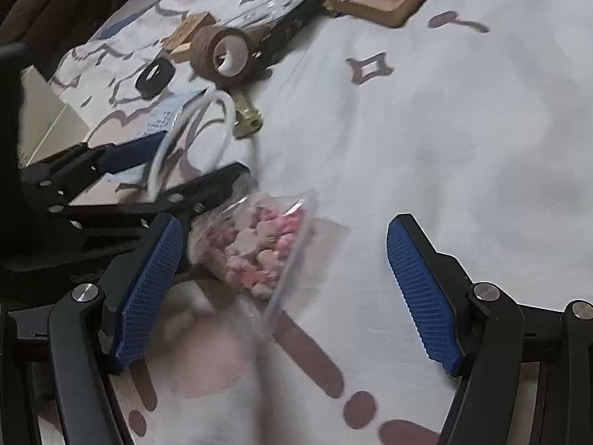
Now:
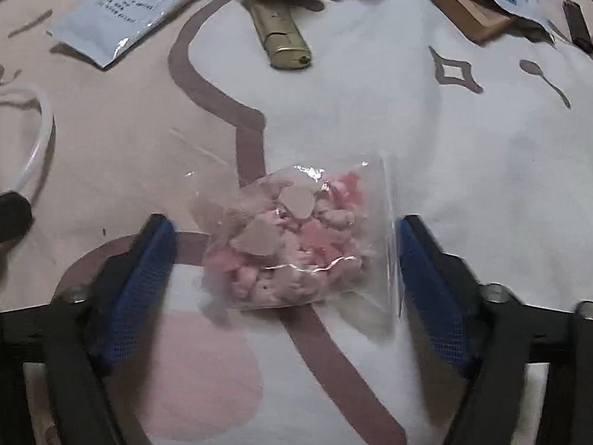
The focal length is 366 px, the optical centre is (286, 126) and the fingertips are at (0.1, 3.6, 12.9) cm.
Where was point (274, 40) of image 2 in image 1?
[235, 119]
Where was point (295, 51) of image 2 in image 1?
[245, 121]
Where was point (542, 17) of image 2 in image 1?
out of view
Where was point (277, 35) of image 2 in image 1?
[235, 114]
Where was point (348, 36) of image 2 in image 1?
[287, 86]
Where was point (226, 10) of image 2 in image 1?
[210, 111]
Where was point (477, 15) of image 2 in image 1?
[382, 6]
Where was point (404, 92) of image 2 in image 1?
[325, 110]
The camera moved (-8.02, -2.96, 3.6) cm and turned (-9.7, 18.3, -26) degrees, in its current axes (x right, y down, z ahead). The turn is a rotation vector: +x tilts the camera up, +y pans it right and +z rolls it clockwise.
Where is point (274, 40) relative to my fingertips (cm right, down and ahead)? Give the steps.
In image 1: (235, 119)
Lens distortion: small
Corrected for the turn = (235, 119) rotated by (9.7, -18.3, 26) degrees = (132, 1)
Disparity in x = 132 - 274 = -142 px
Pixels from centre = 132 - 286 = -154 px
Depth = (focal length * move right - pixels from centre * move ahead) / disparity = (366 * (-8.02) - (-154) * 3.6) / (-142) = (-2935.32 - (-554.4)) / (-142) = -2380.92 / (-142) = 16.8 cm
Right of the camera = (x - centre x) * depth / focal length = (274 - 286) * 16.8 / 366 = -0.6 cm
Down from the camera = (y - centre y) * depth / focal length = (40 - 126) * 16.8 / 366 = -3.9 cm
Offset = (right, down, depth) - fingertips = (-0.6, -3.9, 16.8) - (0.1, 3.6, 12.9) = (-0.7, -7.5, 3.9) cm
Would closing now pinch that exact spot? no
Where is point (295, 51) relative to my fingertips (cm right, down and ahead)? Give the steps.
In image 1: (245, 121)
Lens distortion: small
Corrected for the turn = (245, 121) rotated by (9.7, -18.3, 26) degrees = (142, 9)
Disparity in x = 142 - 295 = -153 px
Pixels from centre = 142 - 286 = -144 px
Depth = (focal length * move right - pixels from centre * move ahead) / disparity = (366 * (-8.02) - (-144) * 3.6) / (-153) = (-2935.32 - (-518.4)) / (-153) = -2416.92 / (-153) = 15.8 cm
Right of the camera = (x - centre x) * depth / focal length = (295 - 286) * 15.8 / 366 = 0.4 cm
Down from the camera = (y - centre y) * depth / focal length = (51 - 126) * 15.8 / 366 = -3.2 cm
Offset = (right, down, depth) - fingertips = (0.4, -3.2, 15.8) - (0.1, 3.6, 12.9) = (0.3, -6.8, 2.9) cm
Would closing now pinch that exact spot? no
